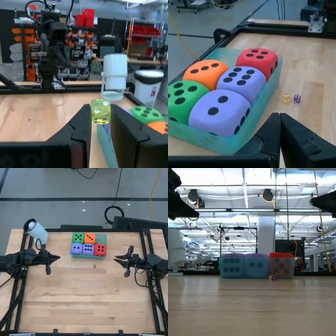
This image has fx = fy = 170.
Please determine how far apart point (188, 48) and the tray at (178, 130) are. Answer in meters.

2.492 metres.

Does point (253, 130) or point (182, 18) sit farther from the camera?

Point (182, 18).

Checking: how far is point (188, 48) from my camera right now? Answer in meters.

2.570 metres.

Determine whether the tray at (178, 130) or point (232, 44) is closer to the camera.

The tray at (178, 130).

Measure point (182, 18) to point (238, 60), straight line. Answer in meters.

3.913 metres.

